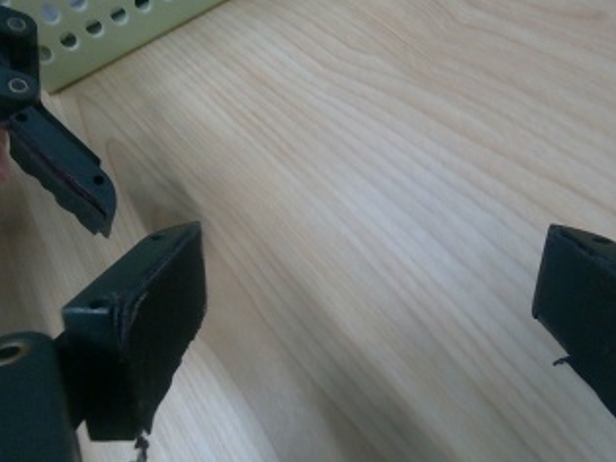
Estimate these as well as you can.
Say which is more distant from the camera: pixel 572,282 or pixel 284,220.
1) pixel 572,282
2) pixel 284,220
2
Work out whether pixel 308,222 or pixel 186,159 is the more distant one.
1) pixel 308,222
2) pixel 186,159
2
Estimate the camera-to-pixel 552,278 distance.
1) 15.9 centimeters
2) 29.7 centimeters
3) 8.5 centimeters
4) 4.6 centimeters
3
